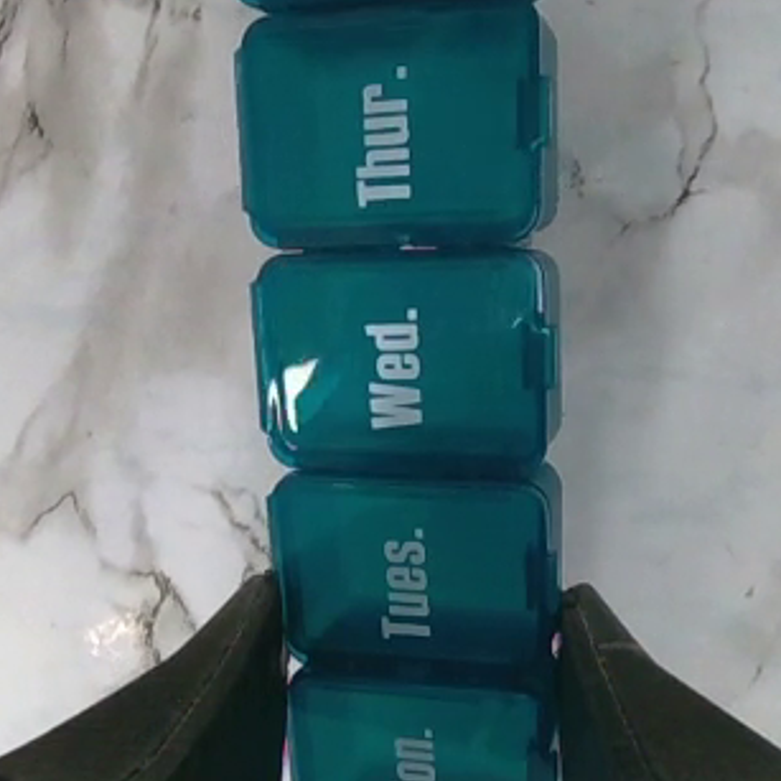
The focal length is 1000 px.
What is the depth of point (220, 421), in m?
0.22
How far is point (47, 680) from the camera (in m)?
0.23
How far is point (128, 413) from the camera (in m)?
0.22
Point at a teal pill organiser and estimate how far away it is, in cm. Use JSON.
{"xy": [395, 125], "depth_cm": 11.5}
